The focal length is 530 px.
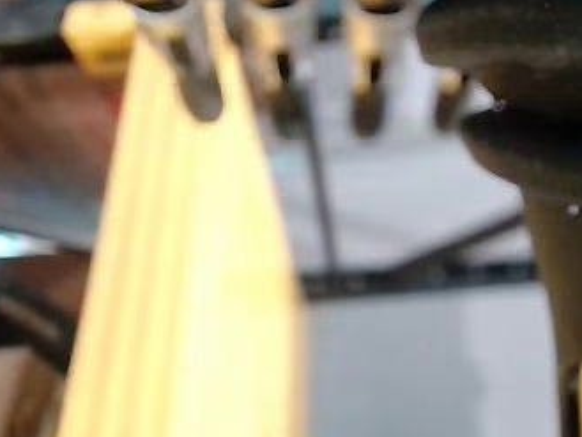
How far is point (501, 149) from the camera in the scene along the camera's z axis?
0.208ft

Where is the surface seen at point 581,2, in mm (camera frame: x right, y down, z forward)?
(26, -19, 48)

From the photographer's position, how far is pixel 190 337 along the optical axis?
0.233 meters

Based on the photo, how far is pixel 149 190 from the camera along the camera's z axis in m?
0.266

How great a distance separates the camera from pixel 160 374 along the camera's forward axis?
0.216 m

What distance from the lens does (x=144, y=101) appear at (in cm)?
30.1

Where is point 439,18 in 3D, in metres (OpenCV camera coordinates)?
(0.019, -0.025, 0.068)

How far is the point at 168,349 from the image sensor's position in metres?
0.221

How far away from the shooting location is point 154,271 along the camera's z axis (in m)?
0.240

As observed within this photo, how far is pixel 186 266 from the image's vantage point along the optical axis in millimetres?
240

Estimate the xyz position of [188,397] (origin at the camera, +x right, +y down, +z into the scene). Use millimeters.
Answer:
(-43, 76, 224)

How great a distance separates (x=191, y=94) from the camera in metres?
0.159
